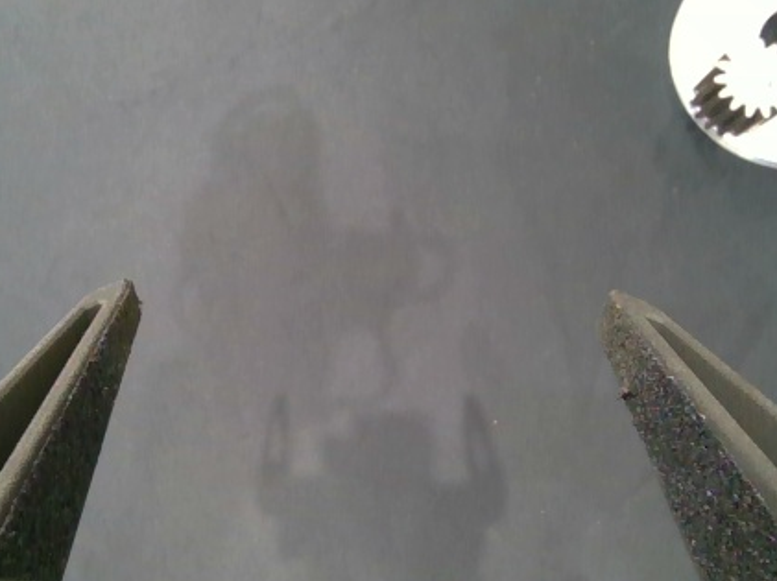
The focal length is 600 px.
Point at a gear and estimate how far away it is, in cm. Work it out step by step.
Pixel: (752, 83)
Edge pixels: (729, 55), (763, 123)
Apparent size = sqrt((763 - 729)**2 + (123 - 55)**2) = 76 px
Physical size ~ 4.0 cm
Distance = focal length * physical size / apparent size = 600 * 4.0 / 76 = 31.6 cm
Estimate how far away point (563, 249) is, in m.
0.34
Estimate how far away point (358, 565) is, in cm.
33.2
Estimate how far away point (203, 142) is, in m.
0.36
